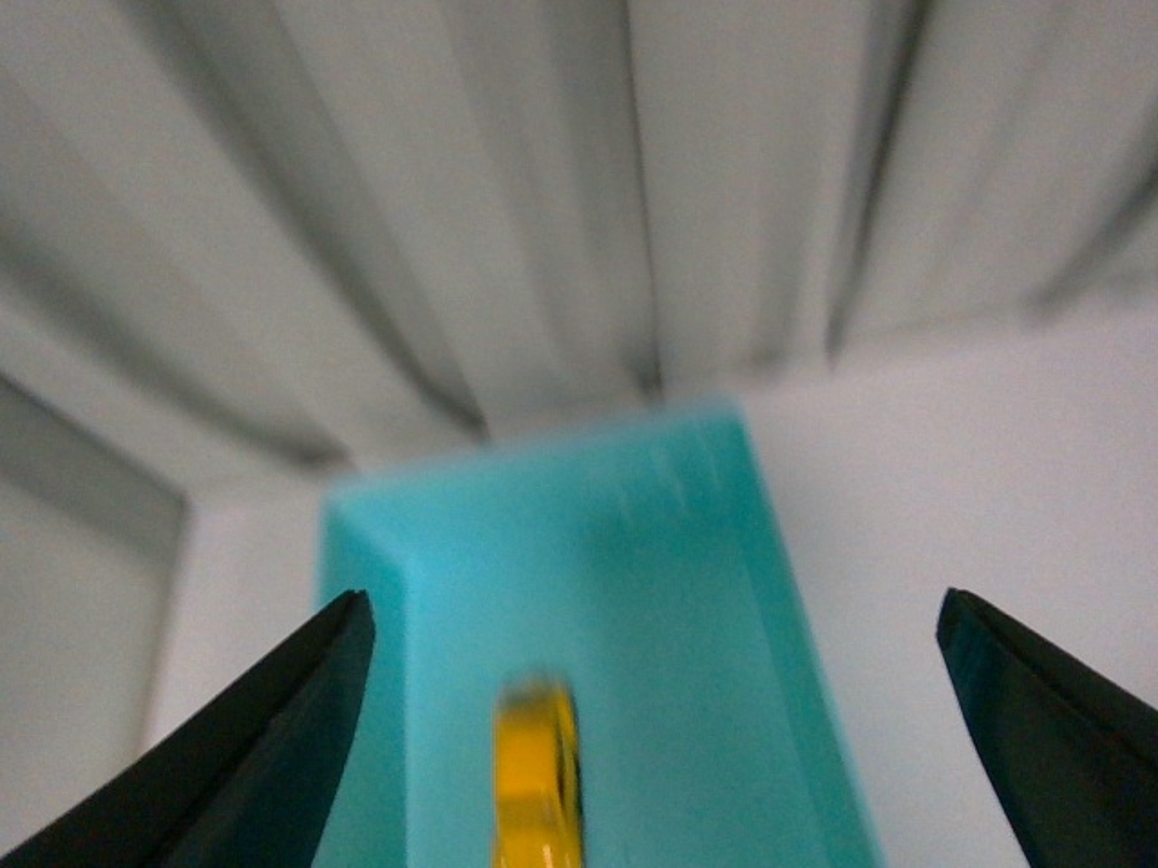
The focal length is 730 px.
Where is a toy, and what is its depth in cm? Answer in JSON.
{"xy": [536, 773], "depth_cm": 36.2}
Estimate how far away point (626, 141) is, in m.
0.334
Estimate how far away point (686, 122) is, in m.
0.310
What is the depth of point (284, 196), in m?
0.307
